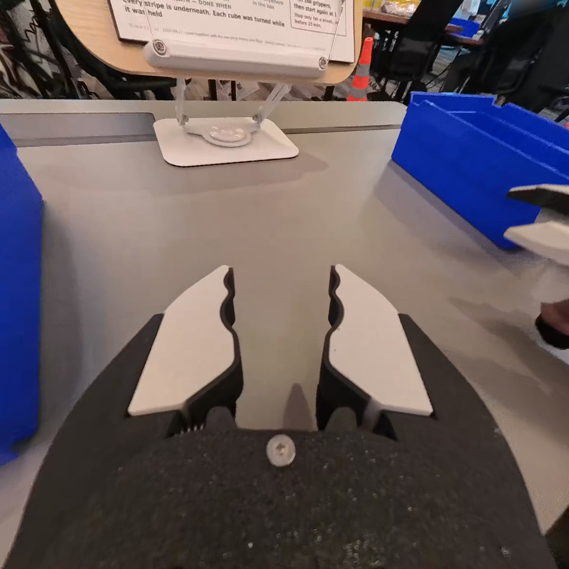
Estimate the camera's range to the spot at pixel (x=187, y=255). Answer in inches. Number only.
10
What's the z-distance of the spot at pixel (x=6, y=168) from the camera? Answer in inches. Number only.
8
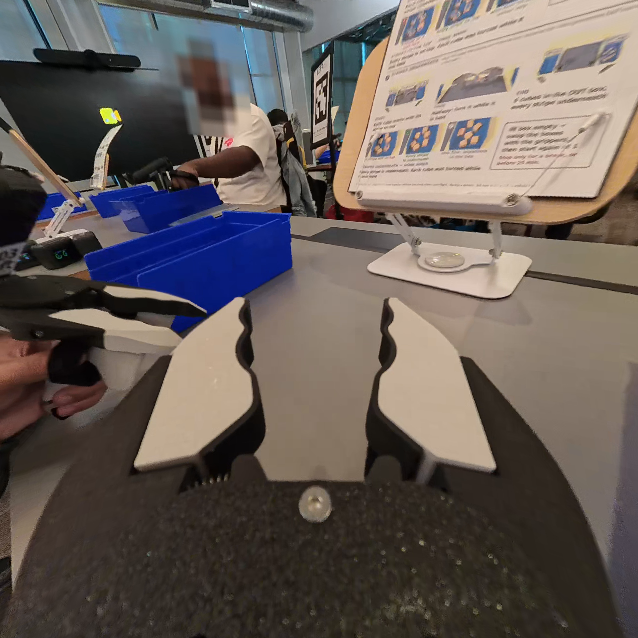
Estimate the camera's range to the spot at pixel (x=585, y=145). Answer in inches. Number only.
10
What's the z-distance of the spot at pixel (x=621, y=246) from the camera? Answer in inches. Number only.
17
